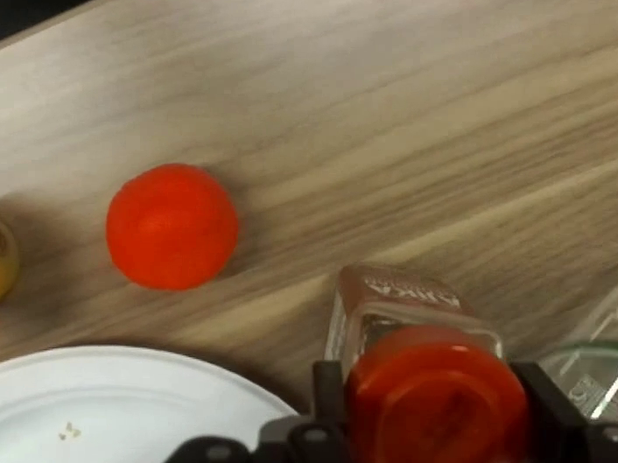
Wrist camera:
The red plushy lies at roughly 19.9 cm from the camera.
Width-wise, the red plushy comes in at 4.5 cm.
